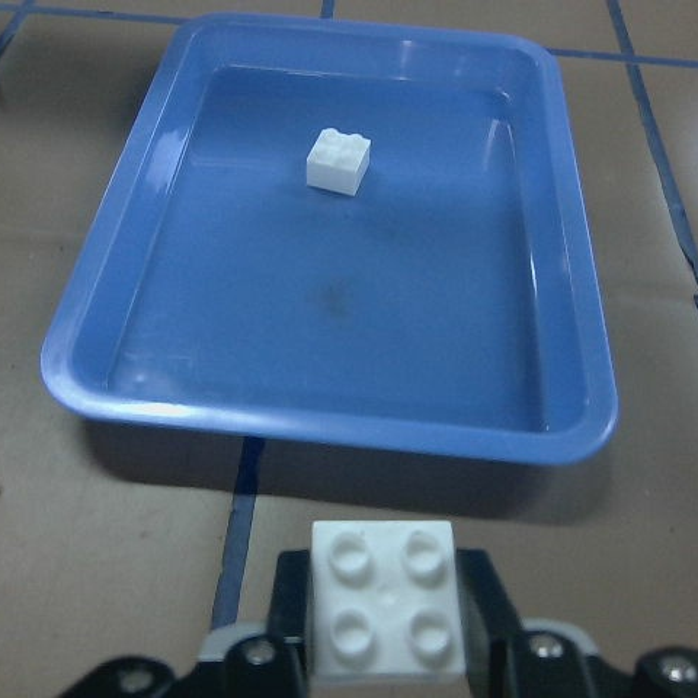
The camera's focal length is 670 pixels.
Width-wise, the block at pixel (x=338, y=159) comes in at 0.04 metres.
